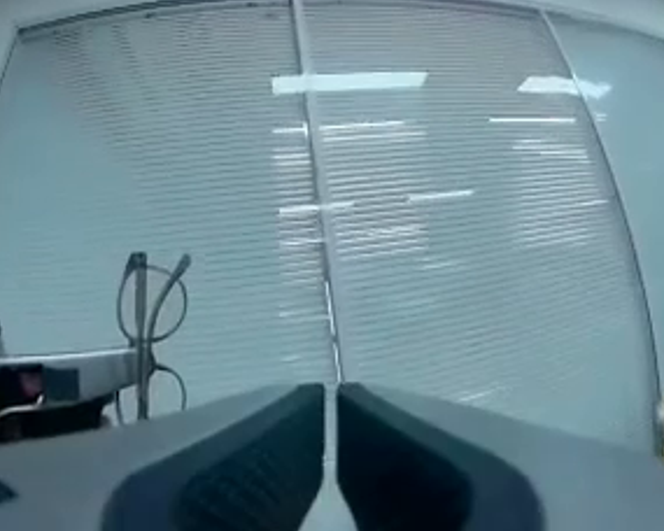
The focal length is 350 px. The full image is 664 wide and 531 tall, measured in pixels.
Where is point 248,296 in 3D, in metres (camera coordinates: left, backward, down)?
(0.209, -0.872, 0.081)

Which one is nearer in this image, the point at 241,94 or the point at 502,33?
the point at 241,94

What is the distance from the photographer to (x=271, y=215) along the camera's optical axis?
0.907 meters

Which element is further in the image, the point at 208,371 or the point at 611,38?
the point at 611,38

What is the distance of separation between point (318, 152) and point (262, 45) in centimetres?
42.4

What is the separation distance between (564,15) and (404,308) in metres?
1.530

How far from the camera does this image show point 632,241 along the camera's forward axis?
1.075 metres

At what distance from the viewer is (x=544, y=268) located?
1.011m

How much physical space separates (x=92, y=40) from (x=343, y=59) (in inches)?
34.12

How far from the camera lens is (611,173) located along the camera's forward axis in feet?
3.611

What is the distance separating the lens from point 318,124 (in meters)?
0.962

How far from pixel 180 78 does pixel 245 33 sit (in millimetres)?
265

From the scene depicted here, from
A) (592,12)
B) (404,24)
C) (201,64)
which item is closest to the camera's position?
(201,64)

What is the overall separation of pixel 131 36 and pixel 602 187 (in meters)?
1.744

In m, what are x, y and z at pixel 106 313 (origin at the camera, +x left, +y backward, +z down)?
(0.570, -0.807, 0.136)

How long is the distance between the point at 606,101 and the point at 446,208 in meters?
0.966

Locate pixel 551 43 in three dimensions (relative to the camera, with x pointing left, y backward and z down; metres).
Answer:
(-0.941, -1.162, -0.904)

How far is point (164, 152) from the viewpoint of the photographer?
882 mm

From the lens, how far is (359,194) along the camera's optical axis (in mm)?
956

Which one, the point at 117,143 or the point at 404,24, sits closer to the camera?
the point at 117,143

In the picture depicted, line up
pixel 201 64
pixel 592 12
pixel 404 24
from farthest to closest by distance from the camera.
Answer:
pixel 592 12
pixel 404 24
pixel 201 64

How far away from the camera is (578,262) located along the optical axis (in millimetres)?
1034

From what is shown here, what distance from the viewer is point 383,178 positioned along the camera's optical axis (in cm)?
97.2
